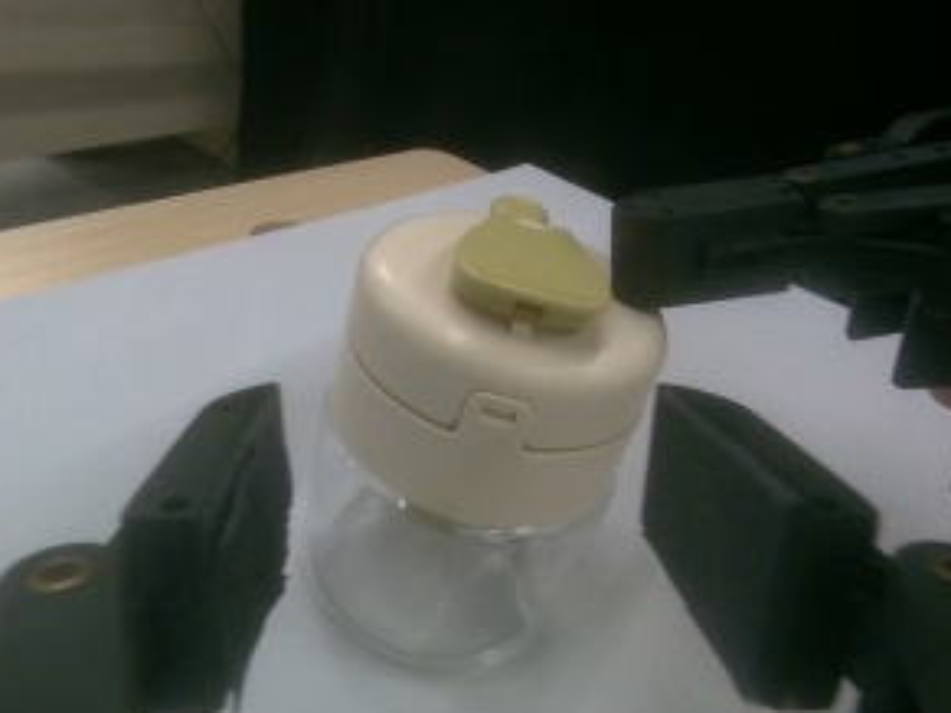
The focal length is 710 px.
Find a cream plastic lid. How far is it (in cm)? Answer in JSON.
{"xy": [498, 371], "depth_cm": 14.8}
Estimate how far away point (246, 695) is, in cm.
19.8
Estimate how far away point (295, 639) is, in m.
0.21
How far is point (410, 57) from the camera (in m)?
1.08
